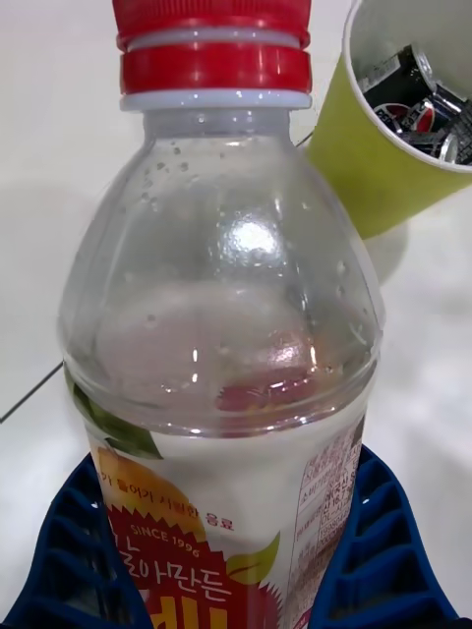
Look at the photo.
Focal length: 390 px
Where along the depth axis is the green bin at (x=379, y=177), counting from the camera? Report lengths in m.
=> 0.370 m
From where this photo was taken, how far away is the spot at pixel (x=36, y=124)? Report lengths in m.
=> 0.507 m
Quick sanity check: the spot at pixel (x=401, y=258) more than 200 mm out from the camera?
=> yes
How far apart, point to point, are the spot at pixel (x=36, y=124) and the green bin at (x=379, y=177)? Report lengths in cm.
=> 44.0 cm
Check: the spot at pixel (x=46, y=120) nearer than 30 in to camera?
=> yes
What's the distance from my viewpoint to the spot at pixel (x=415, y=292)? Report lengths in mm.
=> 540 mm
